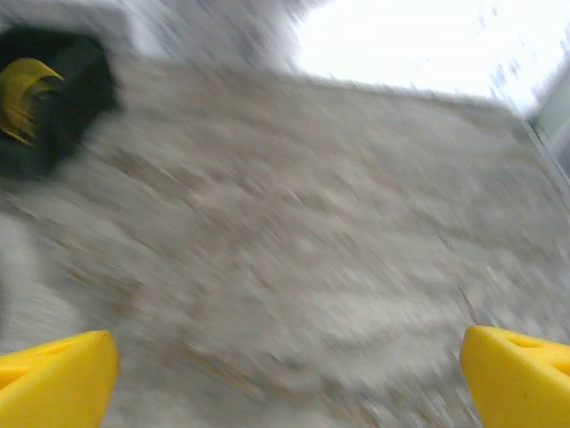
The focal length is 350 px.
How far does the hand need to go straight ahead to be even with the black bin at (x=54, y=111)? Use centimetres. Approximately 23.5 cm.
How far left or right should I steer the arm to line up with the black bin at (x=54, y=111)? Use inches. Maybe 7.8 in to the left.
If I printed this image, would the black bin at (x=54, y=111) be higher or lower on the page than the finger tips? The black bin at (x=54, y=111) is higher in the image.
